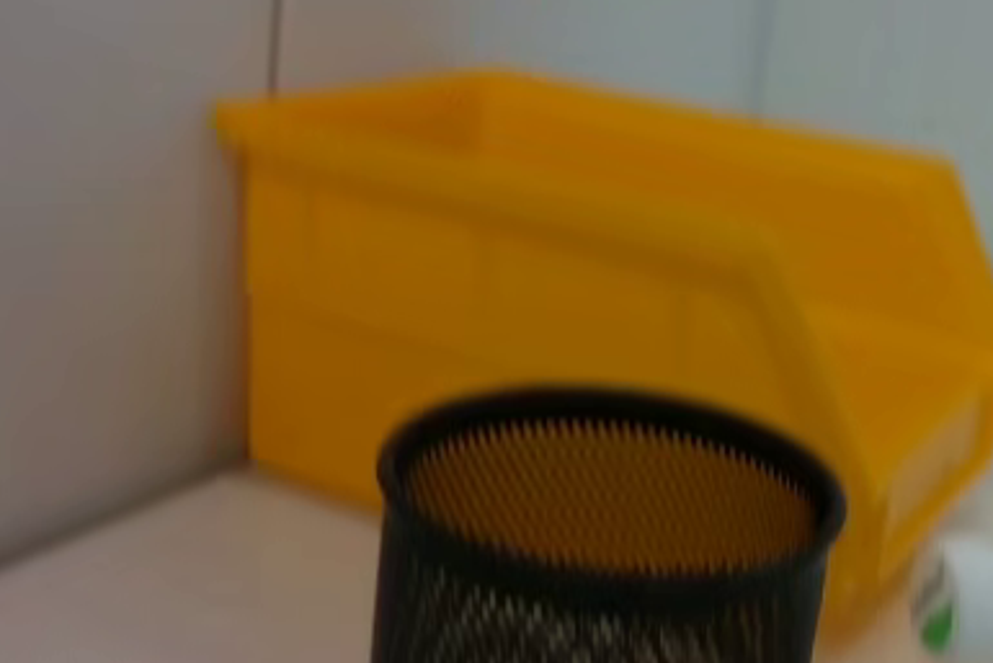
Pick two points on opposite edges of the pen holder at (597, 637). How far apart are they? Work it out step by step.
Physical span ≈ 7.4 cm
Opposite edges: (374, 625), (812, 649)
Span in pixels = √((812 - 374)² + (649 - 625)²) = 439 px
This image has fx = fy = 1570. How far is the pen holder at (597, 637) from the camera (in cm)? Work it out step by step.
Distance from the camera = focal length · physical span / span in pixels = 1570 · 7.4 / 439 = 26.5 cm
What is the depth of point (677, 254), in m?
0.393
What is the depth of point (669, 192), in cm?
53.0
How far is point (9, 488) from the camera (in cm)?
41.9
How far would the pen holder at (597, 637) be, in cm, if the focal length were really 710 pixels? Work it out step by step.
Distance from the camera = focal length · physical span / span in pixels = 710 · 7.4 / 439 = 12.0 cm
